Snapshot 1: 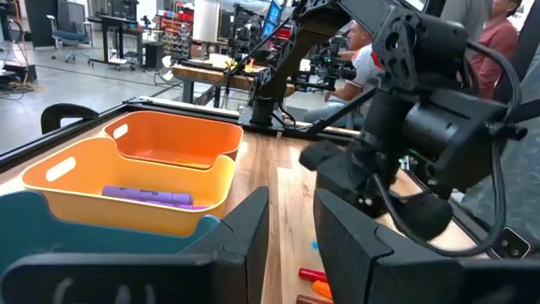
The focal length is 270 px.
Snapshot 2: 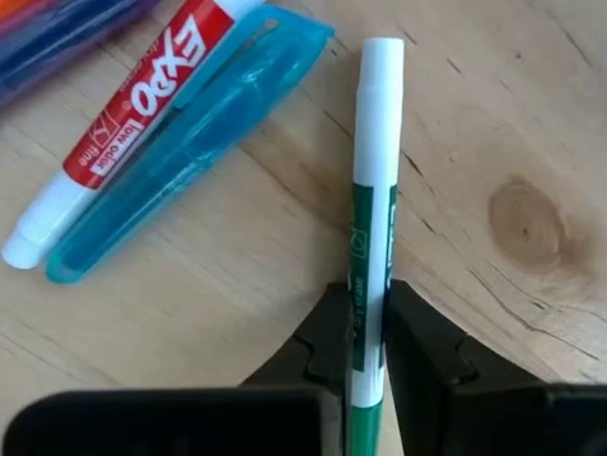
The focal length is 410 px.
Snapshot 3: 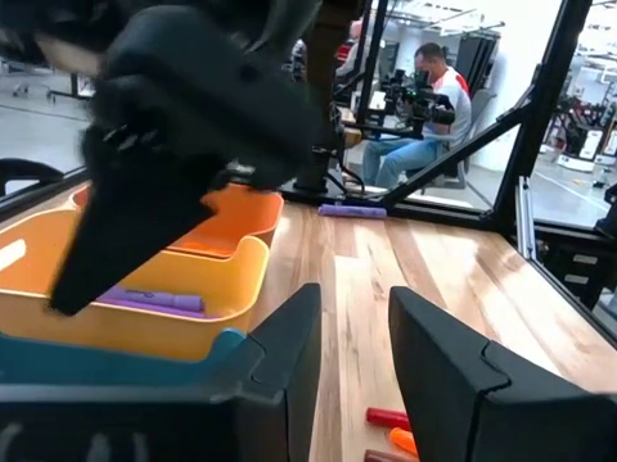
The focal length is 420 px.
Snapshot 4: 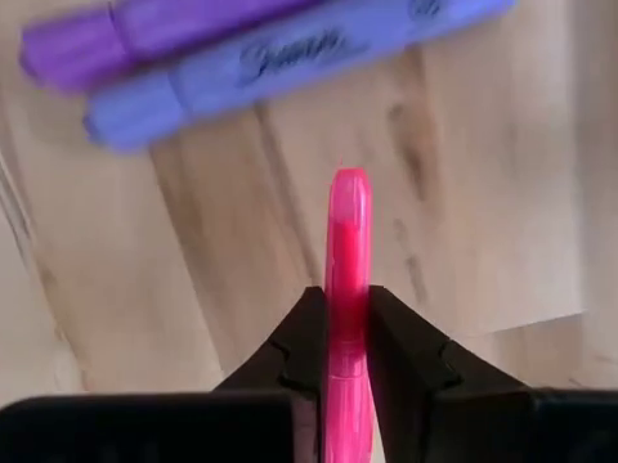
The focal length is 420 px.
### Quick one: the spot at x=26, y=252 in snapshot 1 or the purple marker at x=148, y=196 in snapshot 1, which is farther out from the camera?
purple marker at x=148, y=196 in snapshot 1

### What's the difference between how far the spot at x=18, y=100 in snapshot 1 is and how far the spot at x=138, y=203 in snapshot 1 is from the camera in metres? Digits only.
2.473

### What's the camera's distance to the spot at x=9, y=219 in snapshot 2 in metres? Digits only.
0.101

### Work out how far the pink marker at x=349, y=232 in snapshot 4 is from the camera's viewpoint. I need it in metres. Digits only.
0.087

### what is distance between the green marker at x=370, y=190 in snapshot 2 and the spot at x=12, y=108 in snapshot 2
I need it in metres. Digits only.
0.080

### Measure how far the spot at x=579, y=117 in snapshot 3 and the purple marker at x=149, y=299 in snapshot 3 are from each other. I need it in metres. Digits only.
4.635

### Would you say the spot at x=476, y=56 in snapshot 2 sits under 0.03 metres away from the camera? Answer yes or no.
no

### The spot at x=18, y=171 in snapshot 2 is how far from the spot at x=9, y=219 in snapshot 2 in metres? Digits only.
0.012

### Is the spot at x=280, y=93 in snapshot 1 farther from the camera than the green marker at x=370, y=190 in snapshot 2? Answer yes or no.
yes

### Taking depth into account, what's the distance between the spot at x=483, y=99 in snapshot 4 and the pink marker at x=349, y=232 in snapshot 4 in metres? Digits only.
0.074

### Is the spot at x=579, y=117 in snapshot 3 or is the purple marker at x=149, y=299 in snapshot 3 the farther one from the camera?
spot at x=579, y=117 in snapshot 3

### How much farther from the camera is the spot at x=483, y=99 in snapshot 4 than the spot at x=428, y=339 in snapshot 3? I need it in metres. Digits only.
0.053

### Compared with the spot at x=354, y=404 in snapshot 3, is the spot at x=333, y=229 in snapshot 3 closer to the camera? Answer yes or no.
no

